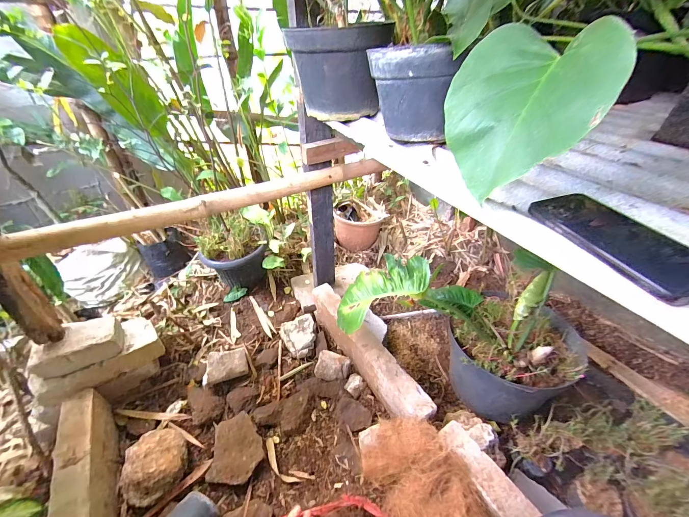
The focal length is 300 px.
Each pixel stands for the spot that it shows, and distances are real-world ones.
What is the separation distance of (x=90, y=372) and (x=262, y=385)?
19.21 inches

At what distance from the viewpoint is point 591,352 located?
1051 mm

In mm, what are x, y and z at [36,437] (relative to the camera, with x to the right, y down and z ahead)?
(-862, 501, 831)

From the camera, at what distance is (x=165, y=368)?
40.77 inches

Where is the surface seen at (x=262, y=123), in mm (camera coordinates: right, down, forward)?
(-412, -682, 1496)

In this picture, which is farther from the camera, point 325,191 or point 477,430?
point 325,191

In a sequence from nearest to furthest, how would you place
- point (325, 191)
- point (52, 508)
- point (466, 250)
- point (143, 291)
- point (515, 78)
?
point (515, 78) < point (52, 508) < point (325, 191) < point (143, 291) < point (466, 250)

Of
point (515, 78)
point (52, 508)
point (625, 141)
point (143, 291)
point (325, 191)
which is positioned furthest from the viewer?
point (143, 291)

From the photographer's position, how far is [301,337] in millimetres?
1103

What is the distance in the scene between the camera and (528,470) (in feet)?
2.56

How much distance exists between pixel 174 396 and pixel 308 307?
21.59 inches

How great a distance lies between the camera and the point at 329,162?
3.362 feet

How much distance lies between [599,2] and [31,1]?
1.86m

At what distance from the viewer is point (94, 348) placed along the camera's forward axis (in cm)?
84.3

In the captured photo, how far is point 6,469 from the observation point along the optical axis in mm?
841

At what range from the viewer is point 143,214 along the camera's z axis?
0.77 meters

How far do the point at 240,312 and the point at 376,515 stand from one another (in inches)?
33.02

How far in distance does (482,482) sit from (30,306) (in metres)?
1.19

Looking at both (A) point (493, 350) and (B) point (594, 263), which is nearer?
(B) point (594, 263)

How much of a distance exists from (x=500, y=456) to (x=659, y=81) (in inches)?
41.91

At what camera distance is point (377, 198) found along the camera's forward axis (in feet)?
6.72

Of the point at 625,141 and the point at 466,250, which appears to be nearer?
the point at 625,141

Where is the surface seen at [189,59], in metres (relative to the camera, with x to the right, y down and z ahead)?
(-0.688, -0.886, 1.322)
